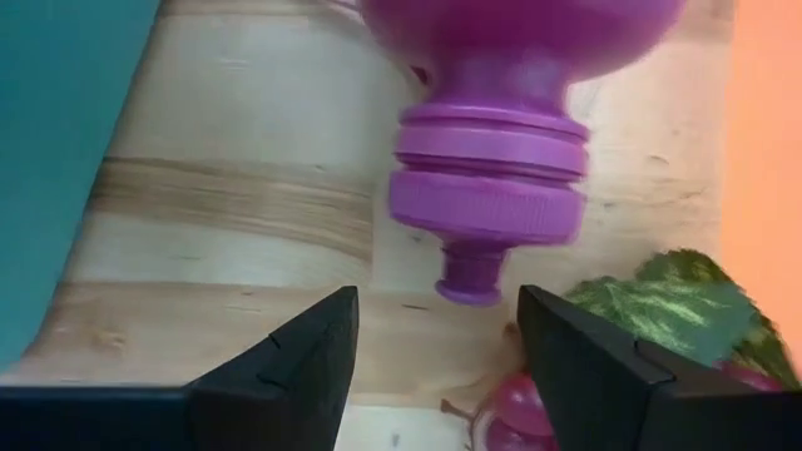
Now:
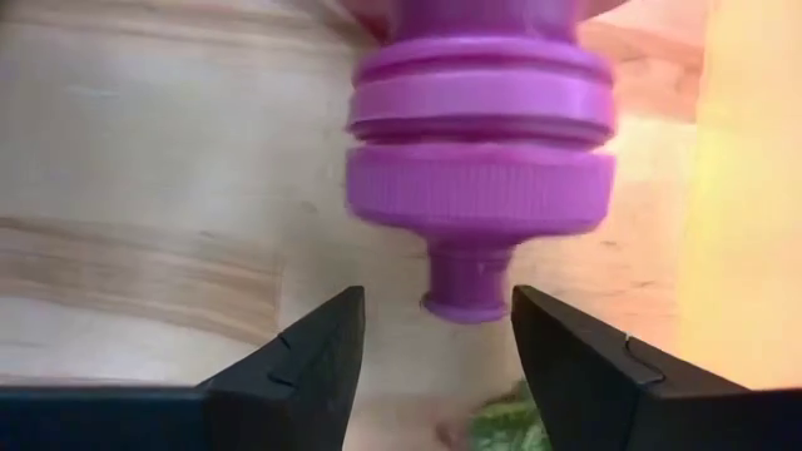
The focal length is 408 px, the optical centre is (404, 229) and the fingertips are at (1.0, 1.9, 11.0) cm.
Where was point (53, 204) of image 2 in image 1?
[202, 149]
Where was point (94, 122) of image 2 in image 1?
[230, 85]
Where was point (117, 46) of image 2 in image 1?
[246, 27]
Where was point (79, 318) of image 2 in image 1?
[225, 237]
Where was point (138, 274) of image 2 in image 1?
[267, 201]
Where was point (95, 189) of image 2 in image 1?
[232, 136]
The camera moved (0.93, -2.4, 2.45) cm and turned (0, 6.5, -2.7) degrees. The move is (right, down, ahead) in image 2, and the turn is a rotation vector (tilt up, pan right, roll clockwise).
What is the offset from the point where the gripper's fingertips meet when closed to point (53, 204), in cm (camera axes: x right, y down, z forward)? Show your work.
Same point in image 1: (202, 149)
Lens distortion: small
Corrected for the turn = (202, 149) rotated by (0, -6.5, 2.7) degrees = (145, 133)
Shift in x = 145 - 53 = 92 px
Pixels from centre = 145 - 404 = -259 px
Depth = (focal length × move right - pixels from centre × move ahead) / shift = (408 × 0.93 - (-259) × 2.45) / 92 = (379.44 - (-634.55)) / 92 = 1013.99 / 92 = 11.0 cm
Right of the camera = (x - centre x) × depth / focal length = (53 - 404) × 11.0 / 408 = -9.5 cm
Down from the camera = (y - centre y) × depth / focal length = (204 - 229) × 11.0 / 408 = -0.7 cm
From the fingertips = (right, down, depth) - fingertips = (-9.5, -0.7, 11.0) - (1.0, 1.9, 11.0) = (-10.5, -2.6, 0.0) cm
Is that point where the fingertips would close? no
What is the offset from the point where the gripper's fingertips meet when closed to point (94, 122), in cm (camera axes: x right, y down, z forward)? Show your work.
Same point in image 1: (230, 85)
Lens distortion: small
Corrected for the turn = (230, 85) rotated by (0, -6.5, 2.7) degrees = (180, 67)
Shift in x = 180 - 94 = 86 px
Pixels from centre = 180 - 404 = -224 px
Depth = (focal length × move right - pixels from centre × move ahead) / shift = (408 × 0.93 - (-224) × 2.45) / 86 = (379.44 - (-548.8)) / 86 = 928.24 / 86 = 10.8 cm
Right of the camera = (x - centre x) × depth / focal length = (94 - 404) × 10.8 / 408 = -8.2 cm
Down from the camera = (y - centre y) × depth / focal length = (122 - 229) × 10.8 / 408 = -2.8 cm
From the fingertips = (right, down, depth) - fingertips = (-8.2, -2.8, 10.8) - (1.0, 1.9, 11.0) = (-9.2, -4.7, -0.2) cm
Is that point where the fingertips would close? no
